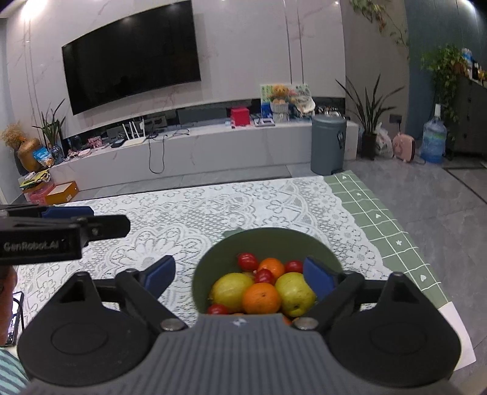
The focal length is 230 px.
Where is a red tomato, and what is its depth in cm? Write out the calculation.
Position in the image: (247, 261)
Endpoints: (238, 262), (258, 262)
Apparent size = 258 - 238 = 20 px
True size ≈ 3.1 cm
Depth = focal length · true size / apparent size = 230 · 3.1 / 20 = 35.6 cm
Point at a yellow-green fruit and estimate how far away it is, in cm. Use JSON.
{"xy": [298, 298], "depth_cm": 27.0}
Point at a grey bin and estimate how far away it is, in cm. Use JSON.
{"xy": [328, 131], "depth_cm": 135.3}
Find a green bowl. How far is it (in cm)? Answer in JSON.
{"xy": [285, 244], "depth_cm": 35.0}
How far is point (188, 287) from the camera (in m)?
0.368
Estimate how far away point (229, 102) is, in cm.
175.0
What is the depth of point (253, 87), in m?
1.649
